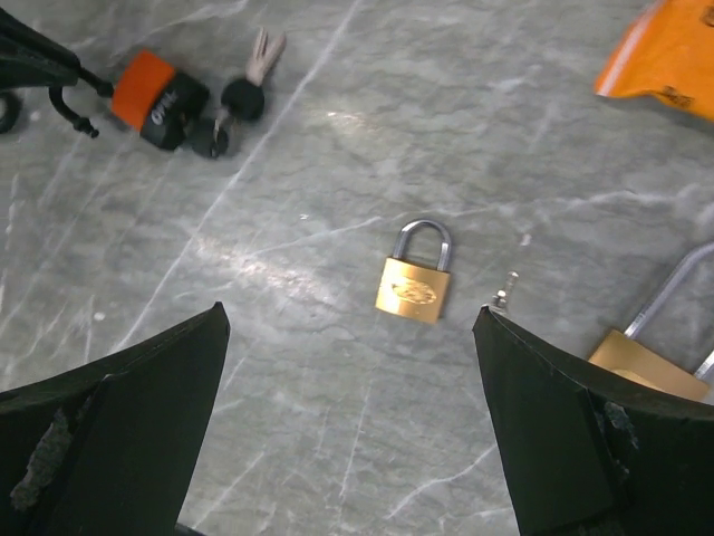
In the left-right direction, how far is the small loose key at <504, 293> from the fingers (cm)?
right 8.4
Does the extended centerline of the gripper come within 4.9 cm of the small brass padlock at <415, 283>?
Nope.
you're the gripper. is the larger brass padlock at <647, 360> less than 10 cm from your fingertips?
Nope.
